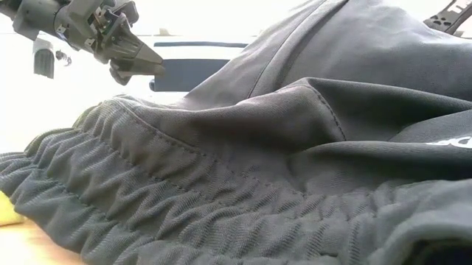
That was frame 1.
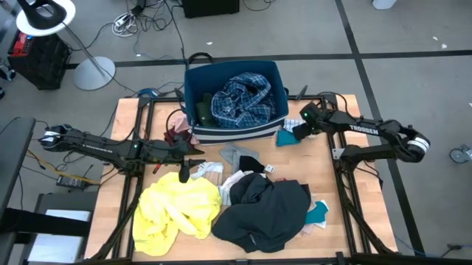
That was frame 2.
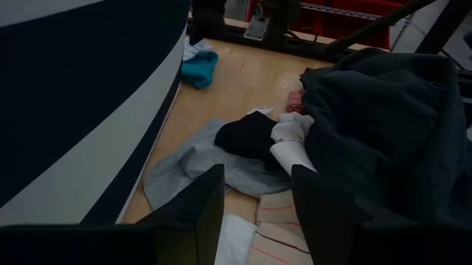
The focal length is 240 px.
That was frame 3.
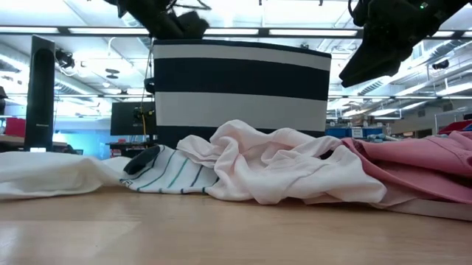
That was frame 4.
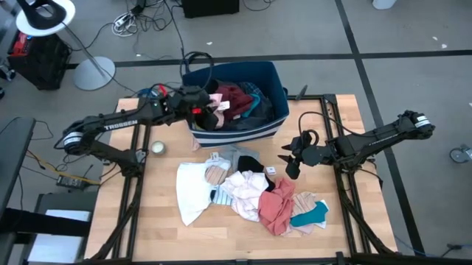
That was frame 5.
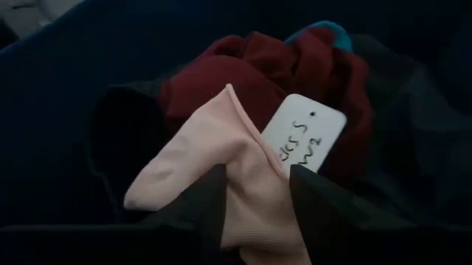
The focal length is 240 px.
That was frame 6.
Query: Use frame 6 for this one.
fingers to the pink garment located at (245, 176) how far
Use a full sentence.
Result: The distance separating the pink garment located at (245, 176) from the fingertips is 0.7 cm.
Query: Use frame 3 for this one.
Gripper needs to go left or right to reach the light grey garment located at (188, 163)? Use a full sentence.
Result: To center on the light grey garment located at (188, 163), the arm must translate left.
